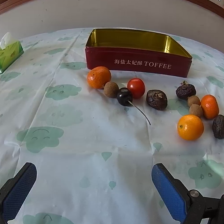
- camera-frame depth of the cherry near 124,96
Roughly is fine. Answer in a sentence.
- Seen from the camera, the cherry near 124,96 lies at a depth of 19 cm.
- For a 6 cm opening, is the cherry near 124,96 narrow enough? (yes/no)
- Yes
